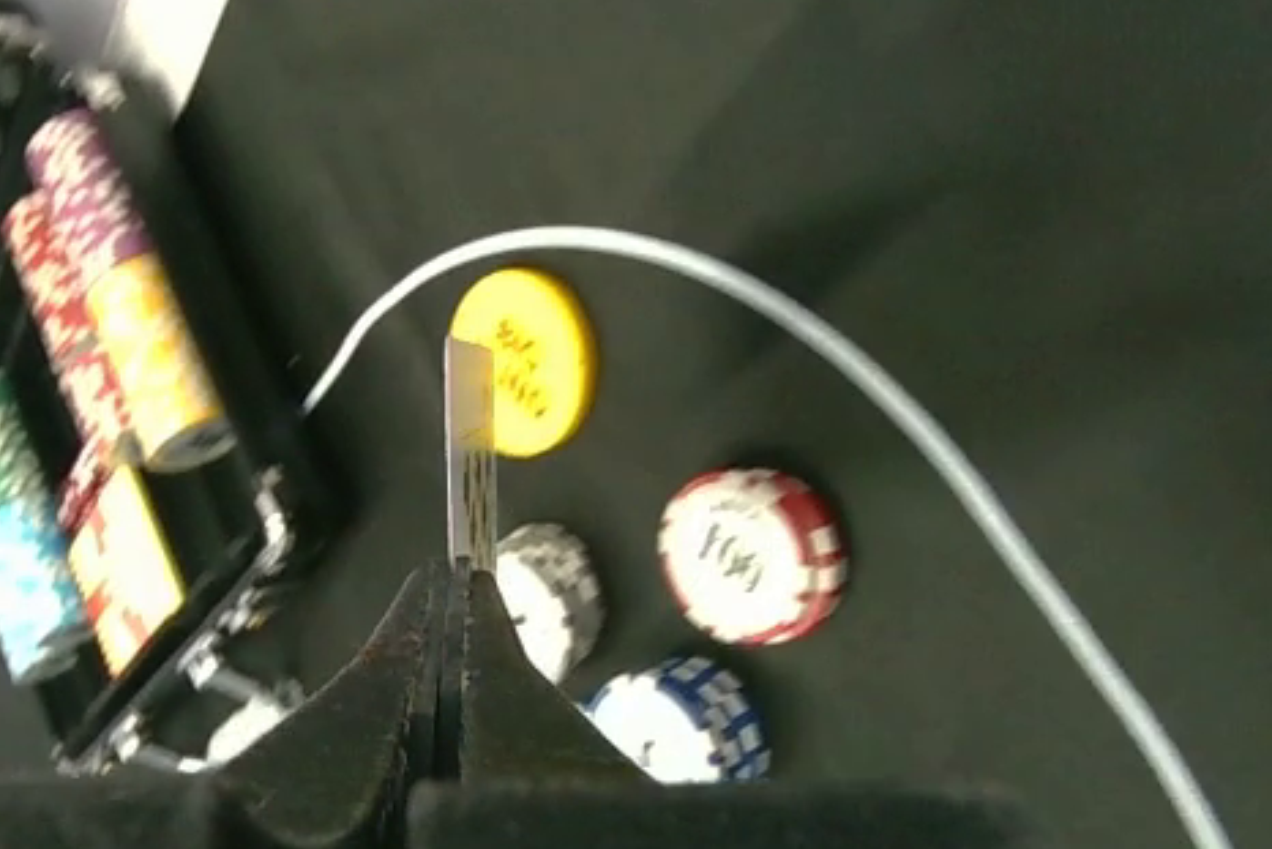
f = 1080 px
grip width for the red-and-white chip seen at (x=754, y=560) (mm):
43
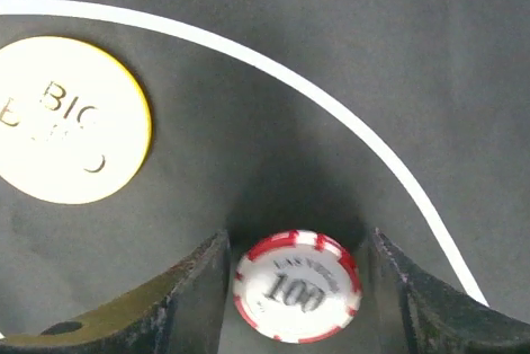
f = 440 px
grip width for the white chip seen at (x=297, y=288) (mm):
41
